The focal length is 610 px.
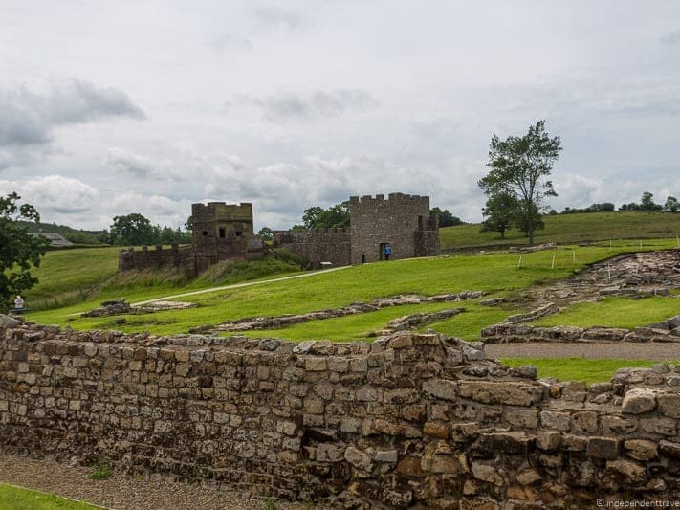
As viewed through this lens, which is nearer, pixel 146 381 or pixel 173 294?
pixel 146 381

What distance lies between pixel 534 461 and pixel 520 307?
56.0ft

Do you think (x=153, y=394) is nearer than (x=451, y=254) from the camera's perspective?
Yes

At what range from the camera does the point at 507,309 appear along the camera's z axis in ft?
78.2

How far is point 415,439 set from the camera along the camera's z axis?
8.64 meters

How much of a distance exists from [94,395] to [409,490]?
6378 mm

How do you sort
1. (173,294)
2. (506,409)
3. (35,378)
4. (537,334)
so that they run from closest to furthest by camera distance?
(506,409)
(35,378)
(537,334)
(173,294)

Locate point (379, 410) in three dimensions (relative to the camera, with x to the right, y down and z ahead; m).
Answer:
(0.57, 2.26, 8.87)

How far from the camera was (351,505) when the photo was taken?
8954 millimetres

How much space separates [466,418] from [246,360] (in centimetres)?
369

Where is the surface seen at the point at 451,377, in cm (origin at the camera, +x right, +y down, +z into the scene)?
(157, 172, 860)

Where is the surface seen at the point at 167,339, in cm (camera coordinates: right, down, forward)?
(-319, 156, 1130)

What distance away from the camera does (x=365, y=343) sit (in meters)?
9.46

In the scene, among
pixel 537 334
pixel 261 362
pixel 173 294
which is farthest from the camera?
pixel 173 294

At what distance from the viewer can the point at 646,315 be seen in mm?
19993

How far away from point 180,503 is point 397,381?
4058mm

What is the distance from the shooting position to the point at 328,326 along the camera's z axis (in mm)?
23060

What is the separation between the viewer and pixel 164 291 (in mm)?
53142

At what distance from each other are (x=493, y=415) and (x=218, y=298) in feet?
104

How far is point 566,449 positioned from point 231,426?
5.26 metres

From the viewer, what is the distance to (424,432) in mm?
8571

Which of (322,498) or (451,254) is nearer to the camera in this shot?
(322,498)

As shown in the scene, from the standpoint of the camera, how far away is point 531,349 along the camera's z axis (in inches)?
670
